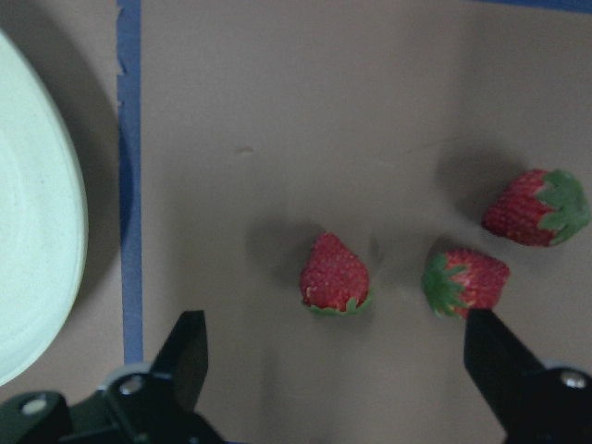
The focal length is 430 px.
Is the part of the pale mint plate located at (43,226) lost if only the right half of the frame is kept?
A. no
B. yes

B.

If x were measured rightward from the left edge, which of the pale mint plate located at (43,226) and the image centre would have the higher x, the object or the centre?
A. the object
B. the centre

B.

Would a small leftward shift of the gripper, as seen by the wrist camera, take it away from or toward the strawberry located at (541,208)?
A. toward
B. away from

B.

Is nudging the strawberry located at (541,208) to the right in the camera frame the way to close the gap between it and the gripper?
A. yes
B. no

B.

